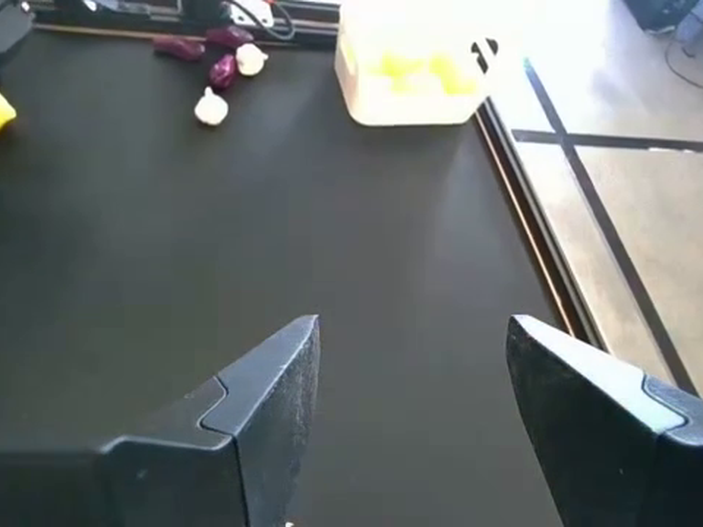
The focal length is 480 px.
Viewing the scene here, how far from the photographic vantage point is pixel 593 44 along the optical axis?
258.9 centimetres

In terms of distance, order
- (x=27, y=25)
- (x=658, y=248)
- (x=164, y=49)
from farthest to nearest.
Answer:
(x=658, y=248), (x=164, y=49), (x=27, y=25)

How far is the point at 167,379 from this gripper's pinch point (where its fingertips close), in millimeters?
363

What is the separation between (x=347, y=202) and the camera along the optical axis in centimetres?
55.5

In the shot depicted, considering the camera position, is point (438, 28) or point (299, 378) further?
point (438, 28)

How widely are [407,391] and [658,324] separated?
64.05 inches

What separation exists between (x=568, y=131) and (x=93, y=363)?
7.367 ft

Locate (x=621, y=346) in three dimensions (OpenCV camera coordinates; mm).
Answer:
(935, 286, 1585)

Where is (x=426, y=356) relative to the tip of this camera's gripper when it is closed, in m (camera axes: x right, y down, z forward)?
(0.060, 0.076, 0.373)

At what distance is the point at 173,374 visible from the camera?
419mm

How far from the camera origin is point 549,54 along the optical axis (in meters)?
2.452

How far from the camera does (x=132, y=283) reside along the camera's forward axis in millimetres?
450

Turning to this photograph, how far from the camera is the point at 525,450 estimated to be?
455mm

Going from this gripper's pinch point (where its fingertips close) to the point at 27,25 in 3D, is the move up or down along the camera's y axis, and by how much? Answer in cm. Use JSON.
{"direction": "up", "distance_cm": 19.9}

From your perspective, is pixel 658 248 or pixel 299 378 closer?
pixel 299 378

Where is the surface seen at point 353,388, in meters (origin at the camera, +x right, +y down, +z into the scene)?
(0.003, 0.117, 0.448)

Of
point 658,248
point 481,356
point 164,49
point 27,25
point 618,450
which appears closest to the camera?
point 618,450

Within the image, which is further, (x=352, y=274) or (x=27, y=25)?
(x=352, y=274)

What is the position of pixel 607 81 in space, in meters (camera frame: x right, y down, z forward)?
(1.358, -0.970, 2.431)

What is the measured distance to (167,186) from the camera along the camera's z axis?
1.672ft

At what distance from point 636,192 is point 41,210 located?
2.228 metres

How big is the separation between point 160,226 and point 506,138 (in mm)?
464

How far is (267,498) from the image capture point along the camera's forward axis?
71 millimetres

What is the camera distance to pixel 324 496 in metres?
0.397

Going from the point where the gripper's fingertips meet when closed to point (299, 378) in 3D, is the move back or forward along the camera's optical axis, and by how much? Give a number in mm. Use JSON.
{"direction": "back", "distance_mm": 24}

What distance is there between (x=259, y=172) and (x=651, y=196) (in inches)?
82.03

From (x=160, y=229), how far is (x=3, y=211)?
135 millimetres
